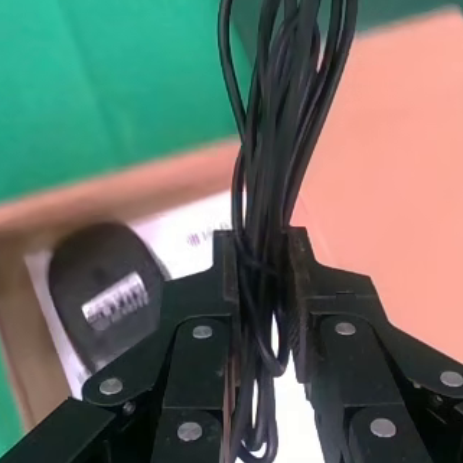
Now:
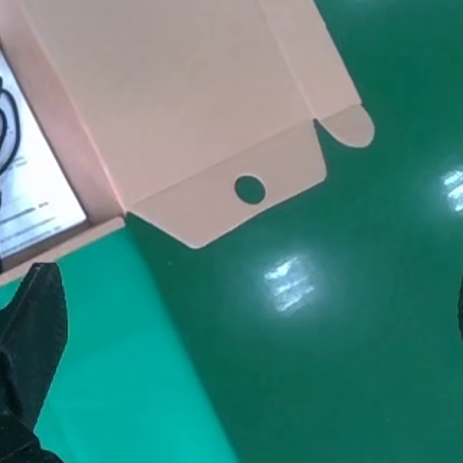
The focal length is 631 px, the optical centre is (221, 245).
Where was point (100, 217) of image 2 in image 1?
out of view
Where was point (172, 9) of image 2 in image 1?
out of view
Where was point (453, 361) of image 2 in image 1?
out of view
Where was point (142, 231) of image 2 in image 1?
out of view
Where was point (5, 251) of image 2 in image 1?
out of view
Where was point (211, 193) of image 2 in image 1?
out of view
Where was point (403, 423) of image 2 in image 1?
out of view
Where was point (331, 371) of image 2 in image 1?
out of view
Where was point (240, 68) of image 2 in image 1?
out of view
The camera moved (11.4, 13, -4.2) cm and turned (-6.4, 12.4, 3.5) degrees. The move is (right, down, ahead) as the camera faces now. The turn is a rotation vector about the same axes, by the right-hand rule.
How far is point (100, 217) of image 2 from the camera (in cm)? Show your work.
In image 1: out of view, so can't triangulate
Estimated depth ≈ 44.1 cm
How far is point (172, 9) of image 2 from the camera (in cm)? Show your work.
In image 1: out of view, so can't triangulate
Estimated depth ≈ 45.5 cm
